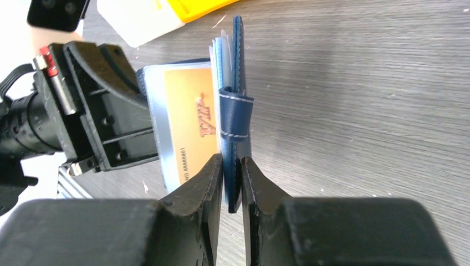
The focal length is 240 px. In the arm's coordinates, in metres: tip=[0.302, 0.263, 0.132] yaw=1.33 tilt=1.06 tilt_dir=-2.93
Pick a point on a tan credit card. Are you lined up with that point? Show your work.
Tan credit card: pixel (178, 82)
Spot straight below the gripper: (304, 152)
Gap right in the picture ≈ -0.030 m
Gap up in the picture ≈ 0.049 m
Picture right, in the arm's axes = (cos(yaw), sin(yaw)) = (cos(1.33), sin(1.33)) = (0.238, 0.971)
Picture up, in the arm's axes = (-sin(yaw), cos(yaw)) = (-0.971, 0.238)
Move = gap right × picture right + gap up × picture up = -0.030 × (0.238, 0.971) + 0.049 × (-0.971, 0.238) = (-0.055, -0.017) m
Goal = tip + move = (0.302, 0.263) + (-0.055, -0.017) = (0.247, 0.246) m
Distance to move = √((-0.055)² + (-0.017)²) = 0.058 m
Lined up (within 0.02 m)? 0.058 ≥ 0.02, so no
